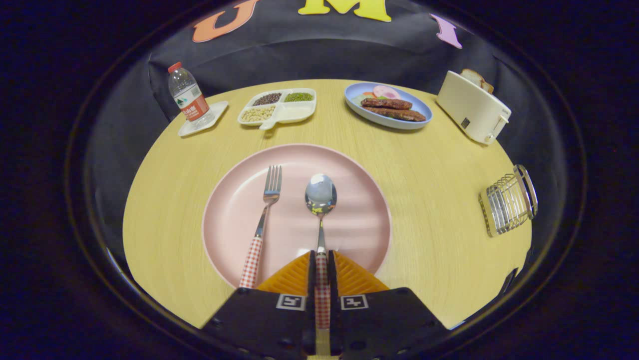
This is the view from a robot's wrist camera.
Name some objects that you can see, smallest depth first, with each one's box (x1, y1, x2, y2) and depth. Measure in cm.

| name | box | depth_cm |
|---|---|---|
| pink plate | [202, 144, 391, 288] | 17.1 |
| silver fork | [239, 166, 282, 288] | 20.1 |
| grilled meat | [362, 106, 426, 122] | 25.2 |
| grilled meat | [361, 98, 412, 110] | 26.4 |
| white divided tray | [237, 88, 317, 130] | 28.4 |
| blue oval plate | [344, 82, 433, 130] | 33.8 |

